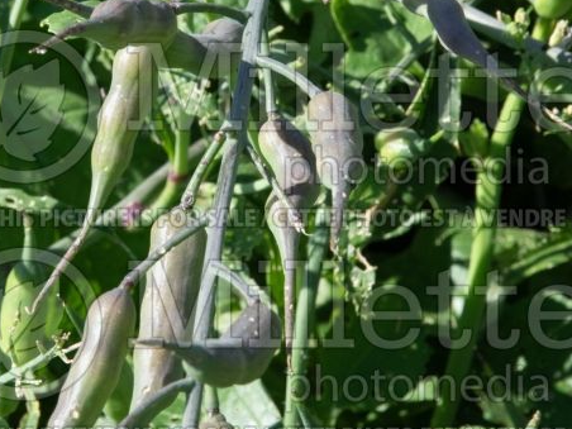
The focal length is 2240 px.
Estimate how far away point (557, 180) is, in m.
0.624
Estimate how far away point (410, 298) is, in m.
0.573
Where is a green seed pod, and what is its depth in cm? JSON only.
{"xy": [86, 386], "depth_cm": 42.9}
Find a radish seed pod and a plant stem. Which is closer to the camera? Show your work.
Radish seed pod: pixel (166, 305), depth ≈ 45.0 cm
Plant stem: pixel (478, 252), depth ≈ 54.2 cm
Compare the depths: 45.0 < 54.2
Answer: radish seed pod
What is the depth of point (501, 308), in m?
0.582
